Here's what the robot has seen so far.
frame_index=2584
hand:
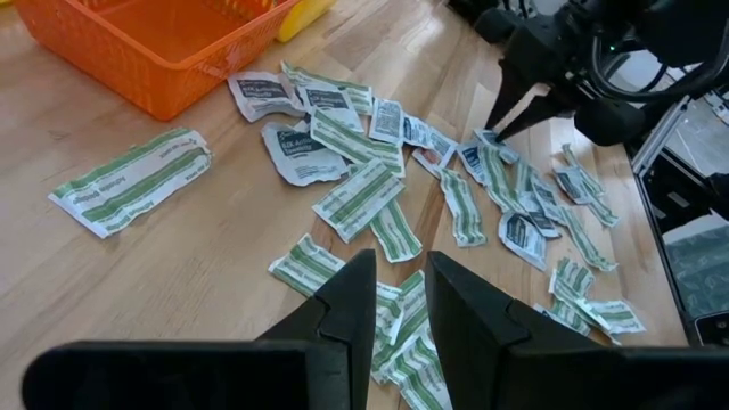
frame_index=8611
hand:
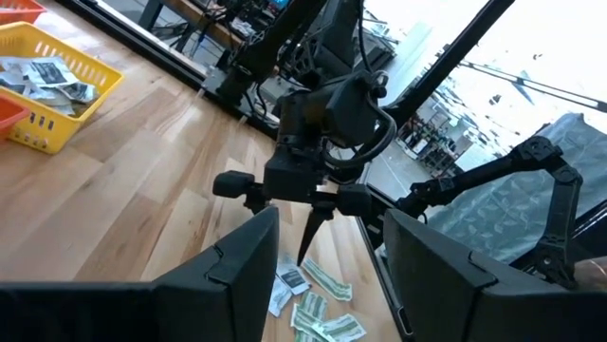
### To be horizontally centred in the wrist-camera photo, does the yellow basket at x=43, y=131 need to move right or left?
right

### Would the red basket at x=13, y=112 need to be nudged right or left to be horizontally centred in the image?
right

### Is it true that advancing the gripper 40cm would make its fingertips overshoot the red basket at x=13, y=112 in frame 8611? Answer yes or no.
Yes.

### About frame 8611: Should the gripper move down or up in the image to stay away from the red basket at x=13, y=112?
down

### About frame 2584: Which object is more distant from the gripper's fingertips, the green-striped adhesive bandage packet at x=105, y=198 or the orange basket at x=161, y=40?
orange basket

